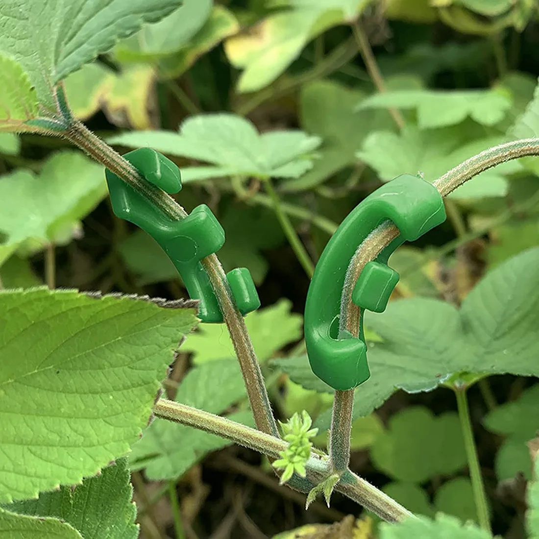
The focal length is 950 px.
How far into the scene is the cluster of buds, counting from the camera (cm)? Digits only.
15.9
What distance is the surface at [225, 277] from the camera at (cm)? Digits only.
16.7
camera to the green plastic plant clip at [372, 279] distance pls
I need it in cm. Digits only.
15.0
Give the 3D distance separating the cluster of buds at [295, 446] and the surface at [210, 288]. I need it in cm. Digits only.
3.1
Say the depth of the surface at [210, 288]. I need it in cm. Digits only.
16.7
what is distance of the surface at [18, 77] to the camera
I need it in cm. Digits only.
14.9
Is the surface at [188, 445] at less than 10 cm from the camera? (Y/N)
N
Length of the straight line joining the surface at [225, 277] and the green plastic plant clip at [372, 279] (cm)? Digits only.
3.0
